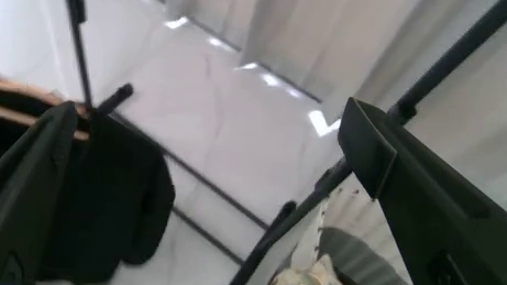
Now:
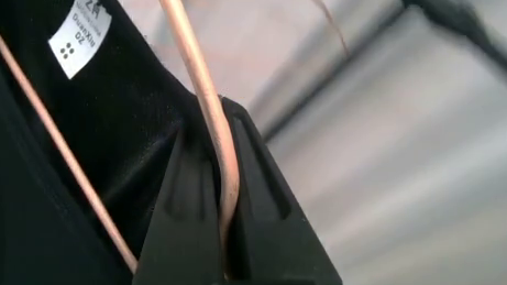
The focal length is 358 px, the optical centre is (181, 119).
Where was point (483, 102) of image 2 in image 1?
out of view
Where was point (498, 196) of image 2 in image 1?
out of view
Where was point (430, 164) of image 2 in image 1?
out of view
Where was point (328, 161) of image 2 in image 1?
out of view
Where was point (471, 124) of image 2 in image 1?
out of view
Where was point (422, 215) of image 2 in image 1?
out of view
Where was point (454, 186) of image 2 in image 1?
out of view
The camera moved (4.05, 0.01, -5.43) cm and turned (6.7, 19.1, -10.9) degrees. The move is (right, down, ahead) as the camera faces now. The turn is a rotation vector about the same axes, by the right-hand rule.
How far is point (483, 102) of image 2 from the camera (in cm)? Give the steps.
Same point in image 1: out of view, so can't triangulate
Depth ≈ 89.0 cm
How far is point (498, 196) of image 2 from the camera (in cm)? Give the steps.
Same point in image 1: out of view, so can't triangulate
Depth ≈ 94.0 cm
